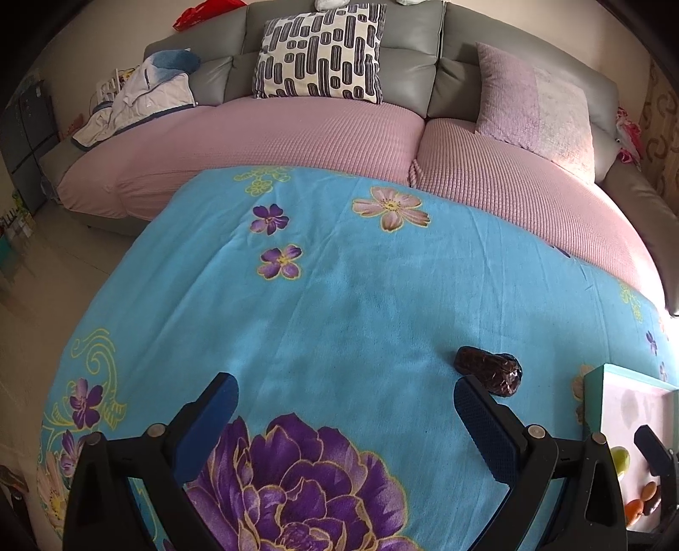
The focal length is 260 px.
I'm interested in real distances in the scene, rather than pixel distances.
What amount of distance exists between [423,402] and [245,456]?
0.127 meters

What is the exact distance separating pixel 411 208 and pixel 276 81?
61.6 centimetres

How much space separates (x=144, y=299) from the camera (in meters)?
0.194

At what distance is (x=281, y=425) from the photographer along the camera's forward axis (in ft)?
0.504

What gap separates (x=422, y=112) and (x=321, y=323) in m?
0.815

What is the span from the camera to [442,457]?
0.145 meters

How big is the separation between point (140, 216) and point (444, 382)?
762mm

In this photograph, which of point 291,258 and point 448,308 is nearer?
point 448,308

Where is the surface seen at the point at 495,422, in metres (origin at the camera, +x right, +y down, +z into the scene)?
(0.053, 0.043, 0.072)

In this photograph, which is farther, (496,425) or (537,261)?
(537,261)

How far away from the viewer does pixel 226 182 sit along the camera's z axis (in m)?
0.297

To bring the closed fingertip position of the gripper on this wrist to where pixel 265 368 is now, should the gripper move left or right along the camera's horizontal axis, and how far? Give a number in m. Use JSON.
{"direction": "left", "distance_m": 0.056}

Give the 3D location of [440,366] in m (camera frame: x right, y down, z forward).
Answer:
(0.073, 0.052, 0.184)

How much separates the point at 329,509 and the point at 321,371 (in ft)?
0.321

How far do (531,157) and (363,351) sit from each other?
63.6 cm

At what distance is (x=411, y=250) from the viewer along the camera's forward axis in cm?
24.5

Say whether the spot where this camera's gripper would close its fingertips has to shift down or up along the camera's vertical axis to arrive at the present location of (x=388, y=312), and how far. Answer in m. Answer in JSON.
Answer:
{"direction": "up", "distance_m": 0.024}

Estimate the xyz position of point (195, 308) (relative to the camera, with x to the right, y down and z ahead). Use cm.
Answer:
(-12.6, 0.8, 19.6)

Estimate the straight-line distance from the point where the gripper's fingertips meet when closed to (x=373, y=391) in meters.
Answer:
0.055

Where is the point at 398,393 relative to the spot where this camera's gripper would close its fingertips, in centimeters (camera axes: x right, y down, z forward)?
(3.8, 3.1, 4.1)

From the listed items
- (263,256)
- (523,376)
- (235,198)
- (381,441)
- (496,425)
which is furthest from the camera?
(235,198)

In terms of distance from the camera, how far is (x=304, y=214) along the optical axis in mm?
264

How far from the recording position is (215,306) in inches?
7.83

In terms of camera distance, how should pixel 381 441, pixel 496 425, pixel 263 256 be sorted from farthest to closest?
1. pixel 263 256
2. pixel 381 441
3. pixel 496 425

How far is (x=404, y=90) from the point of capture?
1.964ft

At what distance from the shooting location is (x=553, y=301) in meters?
0.220

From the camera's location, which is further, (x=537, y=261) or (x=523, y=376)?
(x=537, y=261)
